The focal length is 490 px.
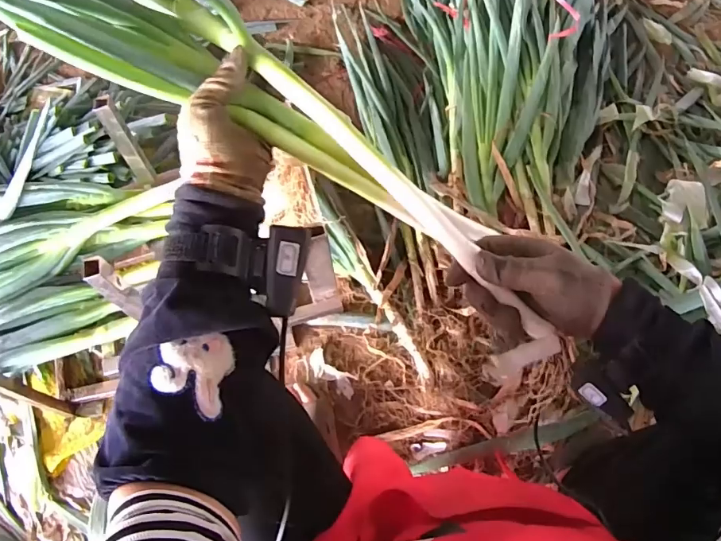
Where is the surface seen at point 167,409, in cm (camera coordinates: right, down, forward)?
(-12.9, 9.4, 29.8)

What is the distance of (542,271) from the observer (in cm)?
35.6

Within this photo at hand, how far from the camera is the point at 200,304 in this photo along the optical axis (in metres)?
0.311

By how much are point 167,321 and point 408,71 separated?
97.9cm

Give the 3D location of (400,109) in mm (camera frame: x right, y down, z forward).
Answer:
(85, -359, 1048)

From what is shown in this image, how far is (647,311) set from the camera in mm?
337

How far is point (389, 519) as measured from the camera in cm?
40.8

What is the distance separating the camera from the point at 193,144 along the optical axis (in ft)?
1.156

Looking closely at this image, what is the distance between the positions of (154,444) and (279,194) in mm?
502

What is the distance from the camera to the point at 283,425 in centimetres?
35.5

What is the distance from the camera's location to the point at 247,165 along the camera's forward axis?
0.372 m

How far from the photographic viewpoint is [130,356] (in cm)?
31.5

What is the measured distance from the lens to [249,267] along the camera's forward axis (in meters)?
0.360

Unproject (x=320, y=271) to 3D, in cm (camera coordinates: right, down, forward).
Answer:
(-5.5, 0.2, 67.1)

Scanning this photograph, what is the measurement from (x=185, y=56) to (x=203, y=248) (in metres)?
0.170
